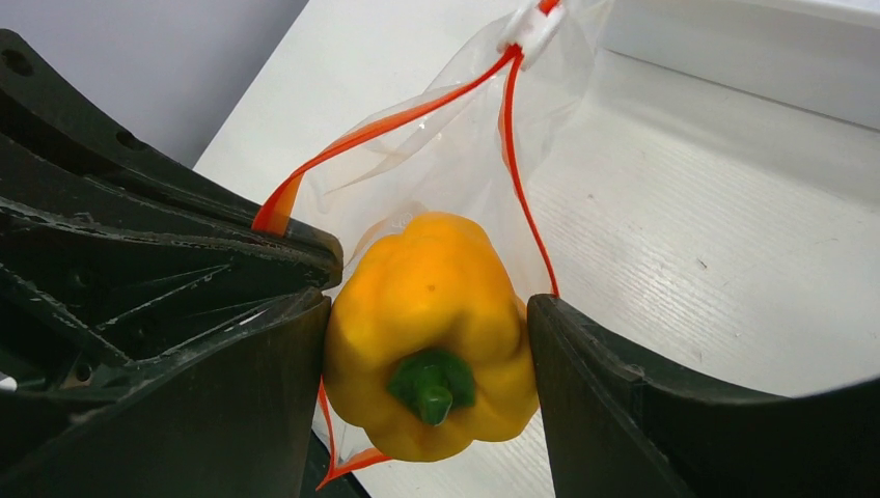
Q: Give me the width of the yellow pepper, please.
A: 0.060 meters.
